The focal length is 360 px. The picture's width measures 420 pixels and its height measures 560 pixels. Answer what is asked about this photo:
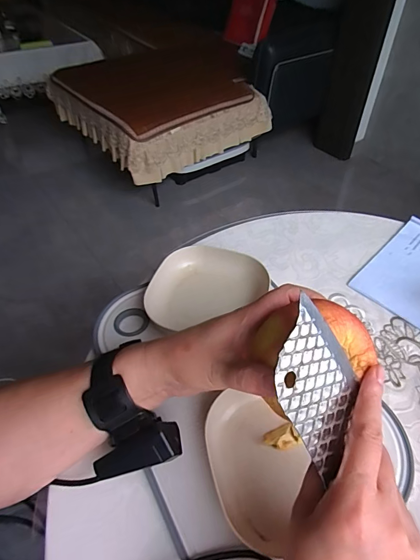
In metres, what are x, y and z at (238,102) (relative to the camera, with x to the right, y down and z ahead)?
(0.143, -0.837, 1.644)

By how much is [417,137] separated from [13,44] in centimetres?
210.5

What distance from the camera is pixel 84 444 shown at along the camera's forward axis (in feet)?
1.071

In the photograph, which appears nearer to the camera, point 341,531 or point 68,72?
point 341,531

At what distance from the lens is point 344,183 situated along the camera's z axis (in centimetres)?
196.5

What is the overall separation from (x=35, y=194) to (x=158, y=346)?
162.1 cm

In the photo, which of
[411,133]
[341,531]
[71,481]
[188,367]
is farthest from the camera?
[411,133]

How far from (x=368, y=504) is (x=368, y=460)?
2.2 centimetres

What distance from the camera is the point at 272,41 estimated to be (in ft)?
5.105

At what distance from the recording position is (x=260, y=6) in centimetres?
207.3

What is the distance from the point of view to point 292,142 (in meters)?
2.036

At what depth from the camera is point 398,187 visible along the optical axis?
6.086 feet

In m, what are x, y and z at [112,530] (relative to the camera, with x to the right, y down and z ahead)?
(-0.079, 0.208, 0.327)

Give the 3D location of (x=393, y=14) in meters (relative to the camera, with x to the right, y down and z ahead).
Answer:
(0.902, -1.301, 1.625)

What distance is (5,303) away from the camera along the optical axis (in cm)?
135.0

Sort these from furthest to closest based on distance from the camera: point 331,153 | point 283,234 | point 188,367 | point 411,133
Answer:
point 331,153, point 411,133, point 283,234, point 188,367

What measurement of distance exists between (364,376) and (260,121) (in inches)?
69.56

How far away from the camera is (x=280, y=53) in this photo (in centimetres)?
156.9

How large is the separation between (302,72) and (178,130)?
0.691 meters

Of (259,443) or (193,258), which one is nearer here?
(259,443)

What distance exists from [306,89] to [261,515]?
191.4 cm

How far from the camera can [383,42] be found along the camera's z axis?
1.652 meters

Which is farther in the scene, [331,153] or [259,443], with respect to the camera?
[331,153]
